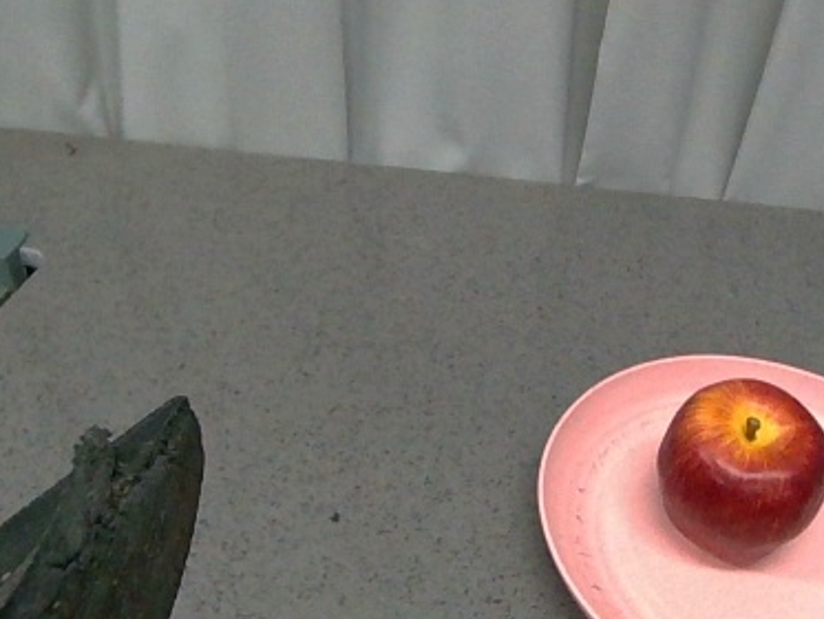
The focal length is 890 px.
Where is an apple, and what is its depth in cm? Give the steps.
Location: (743, 454)
Edges: (703, 549), (783, 389)
Span in pixels = √((783 - 703)² + (549 - 389)²) = 179 px
True span ≈ 8.5 cm
Depth = focal length · true span / span in pixels = 890 · 8.5 / 179 = 42.3 cm
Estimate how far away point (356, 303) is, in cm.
59.9
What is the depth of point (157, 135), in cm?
79.1
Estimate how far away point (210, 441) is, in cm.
48.6
